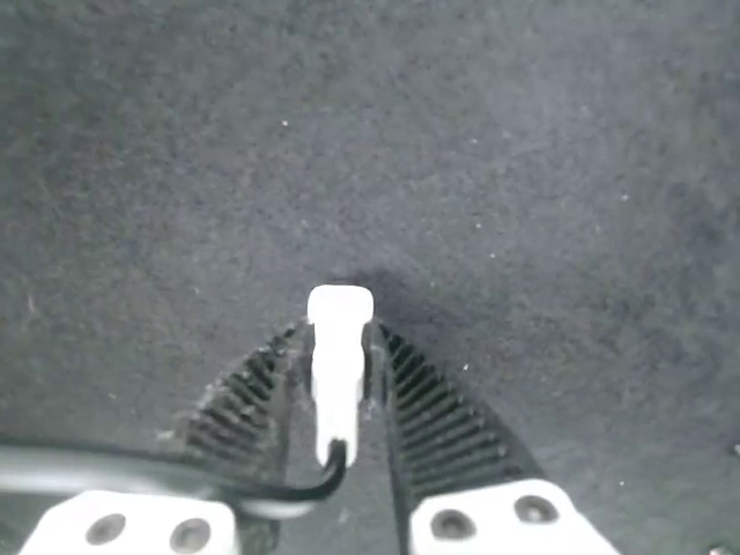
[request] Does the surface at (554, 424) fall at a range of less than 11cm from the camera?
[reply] no
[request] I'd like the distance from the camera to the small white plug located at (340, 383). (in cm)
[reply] approximately 12.0cm
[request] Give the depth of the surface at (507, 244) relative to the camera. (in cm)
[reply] approximately 11.4cm
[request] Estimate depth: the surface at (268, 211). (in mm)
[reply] approximately 113mm
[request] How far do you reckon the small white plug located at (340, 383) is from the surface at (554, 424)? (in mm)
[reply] approximately 61mm
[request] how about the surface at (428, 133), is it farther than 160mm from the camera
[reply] no
